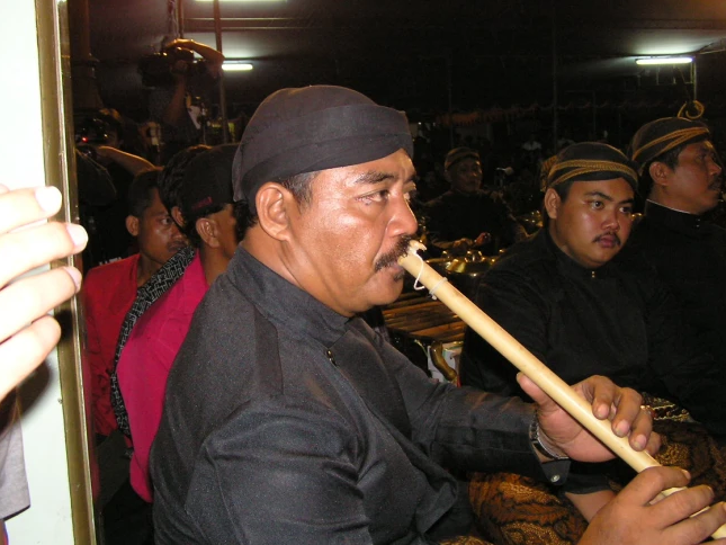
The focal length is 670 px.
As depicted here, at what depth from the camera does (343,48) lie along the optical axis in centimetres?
1094

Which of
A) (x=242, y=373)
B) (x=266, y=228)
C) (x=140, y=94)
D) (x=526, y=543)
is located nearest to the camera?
(x=242, y=373)

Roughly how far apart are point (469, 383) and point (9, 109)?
6.49 ft

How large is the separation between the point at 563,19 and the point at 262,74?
5.44 metres

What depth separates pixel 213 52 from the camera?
16.5ft

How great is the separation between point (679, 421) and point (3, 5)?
105 inches

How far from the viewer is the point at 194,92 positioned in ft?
17.7

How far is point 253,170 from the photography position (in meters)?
1.52

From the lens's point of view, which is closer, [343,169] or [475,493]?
[343,169]

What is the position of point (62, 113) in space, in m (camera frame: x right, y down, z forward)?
(-0.57, -0.30, 1.27)

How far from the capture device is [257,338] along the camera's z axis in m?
1.34

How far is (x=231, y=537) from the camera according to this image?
3.73 ft

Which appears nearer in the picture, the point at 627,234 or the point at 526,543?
the point at 526,543

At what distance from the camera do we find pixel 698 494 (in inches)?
49.0

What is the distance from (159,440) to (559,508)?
1439 mm

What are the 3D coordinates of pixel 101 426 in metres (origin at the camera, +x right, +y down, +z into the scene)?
(-1.20, 0.71, 3.09)

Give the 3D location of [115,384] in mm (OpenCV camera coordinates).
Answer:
(-958, 433, 2594)

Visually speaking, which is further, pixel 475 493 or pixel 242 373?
pixel 475 493

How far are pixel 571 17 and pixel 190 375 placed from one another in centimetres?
1039

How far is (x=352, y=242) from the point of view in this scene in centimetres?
146

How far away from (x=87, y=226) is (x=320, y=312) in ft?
10.4

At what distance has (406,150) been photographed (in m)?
1.58

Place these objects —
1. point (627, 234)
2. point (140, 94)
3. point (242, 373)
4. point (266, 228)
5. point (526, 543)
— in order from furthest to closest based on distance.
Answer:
point (140, 94) → point (627, 234) → point (526, 543) → point (266, 228) → point (242, 373)
